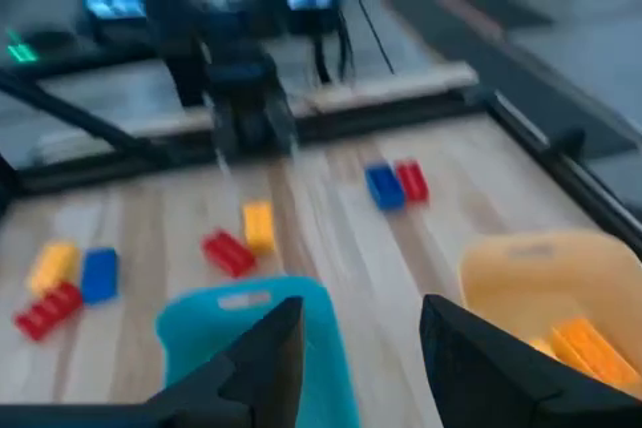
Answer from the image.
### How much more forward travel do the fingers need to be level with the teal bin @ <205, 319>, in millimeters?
It's 231 mm.

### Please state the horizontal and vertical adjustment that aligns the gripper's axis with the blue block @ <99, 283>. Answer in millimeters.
The sideways and vertical offset from the gripper's axis to the blue block @ <99, 283> is 250 mm to the left and 150 mm down.

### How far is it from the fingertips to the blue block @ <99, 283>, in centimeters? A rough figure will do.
About 43 cm.

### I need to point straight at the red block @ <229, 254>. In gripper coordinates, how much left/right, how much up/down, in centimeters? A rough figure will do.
In the gripper's own frame, pointing the fingers straight at the red block @ <229, 254> calls for a shift of 11 cm to the left and 13 cm down.

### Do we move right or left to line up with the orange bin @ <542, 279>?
Easy: right.

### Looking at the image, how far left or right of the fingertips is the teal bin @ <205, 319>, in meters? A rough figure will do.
Roughly 0.11 m to the left for the teal bin @ <205, 319>.

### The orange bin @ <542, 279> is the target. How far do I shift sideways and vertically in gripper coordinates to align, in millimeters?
The alignment correction needed for the orange bin @ <542, 279> in the gripper frame is 196 mm to the right and 121 mm down.

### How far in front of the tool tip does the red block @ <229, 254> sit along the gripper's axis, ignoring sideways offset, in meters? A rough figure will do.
0.34 m.

